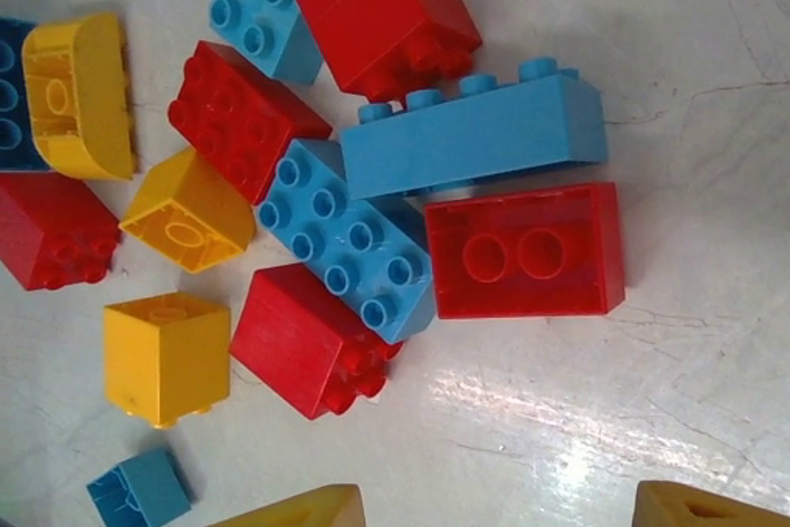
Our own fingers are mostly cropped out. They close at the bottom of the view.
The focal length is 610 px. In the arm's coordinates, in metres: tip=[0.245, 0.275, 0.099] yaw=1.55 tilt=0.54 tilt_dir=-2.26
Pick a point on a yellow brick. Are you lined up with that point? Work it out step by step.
Yellow brick: at (164, 340)
Spot straight below the gripper: (629, 372)
Gap right in the image ~ -0.158 m
Gap up in the image ~ 0.003 m
Image right, in the arm's axes = (cos(yaw), sin(yaw)) = (cos(1.55), sin(1.55)) = (0.021, 1.000)
Image up, in the arm's axes = (-sin(yaw), cos(yaw)) = (-1.000, 0.021)
Move = gap right * image right + gap up * image up = -0.158 * (0.021, 1.000) + 0.003 * (-1.000, 0.021) = (-0.006, -0.158) m
Goal = tip + move = (0.245, 0.275) + (-0.006, -0.158) = (0.239, 0.117) m
Length of the move = sqrt((-0.006)**2 + (-0.158)**2) = 0.158 m
Lined up (within 0.02 m)? 0.158 >= 0.02, so no
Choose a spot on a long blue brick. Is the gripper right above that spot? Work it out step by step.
Long blue brick: at (541, 123)
Spot straight below the gripper: (629, 372)
Gap right in the image ~ -0.012 m
Gap up in the image ~ 0.066 m
Image right, in the arm's axes = (cos(yaw), sin(yaw)) = (cos(1.55), sin(1.55)) = (0.021, 1.000)
Image up, in the arm's axes = (-sin(yaw), cos(yaw)) = (-1.000, 0.021)
Move = gap right * image right + gap up * image up = -0.012 * (0.021, 1.000) + 0.066 * (-1.000, 0.021) = (-0.066, -0.011) m
Goal = tip + move = (0.245, 0.275) + (-0.066, -0.011) = (0.179, 0.264) m
Length of the move = sqrt((-0.066)**2 + (-0.011)**2) = 0.067 m
Lined up (within 0.02 m)? 0.067 >= 0.02, so no
